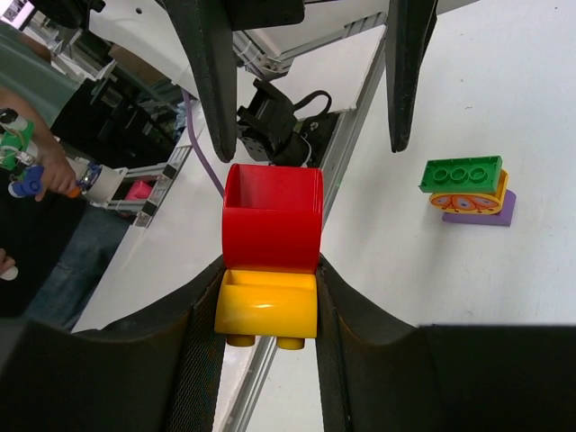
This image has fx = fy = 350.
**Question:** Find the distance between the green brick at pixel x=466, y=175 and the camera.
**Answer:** 30.9 centimeters.

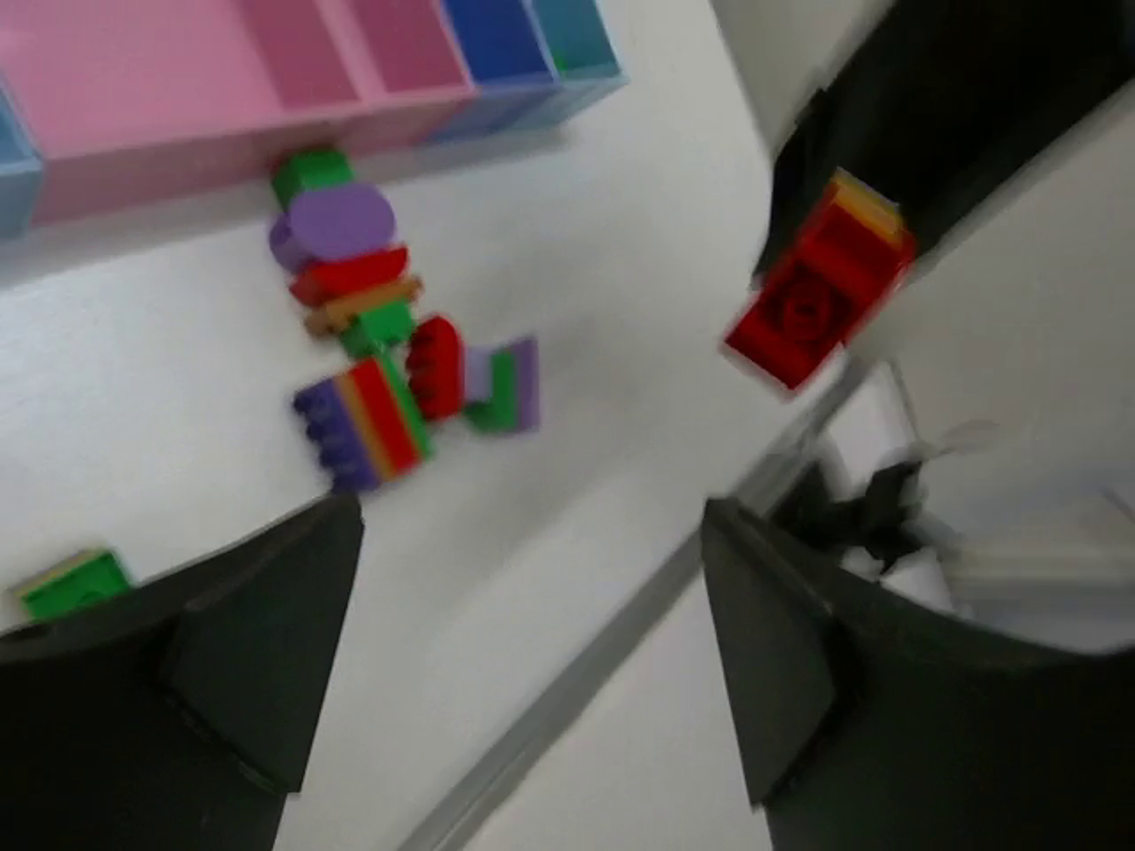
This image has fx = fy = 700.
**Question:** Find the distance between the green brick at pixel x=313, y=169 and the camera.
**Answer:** 36.8 centimeters.

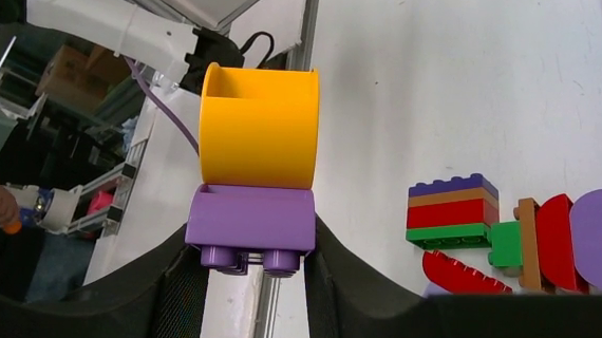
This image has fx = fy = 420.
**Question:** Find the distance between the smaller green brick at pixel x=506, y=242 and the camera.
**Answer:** 28.6 centimeters.

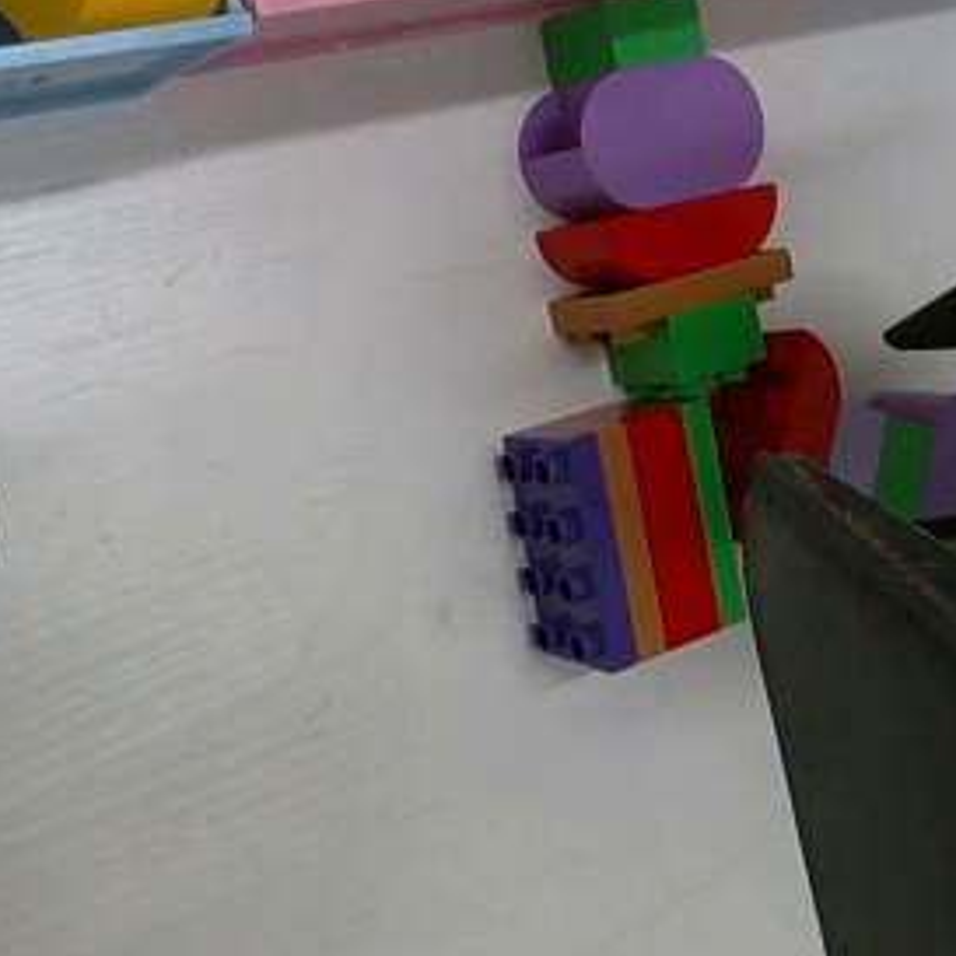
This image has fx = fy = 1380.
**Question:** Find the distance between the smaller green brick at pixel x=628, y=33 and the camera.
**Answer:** 37.1 centimeters.

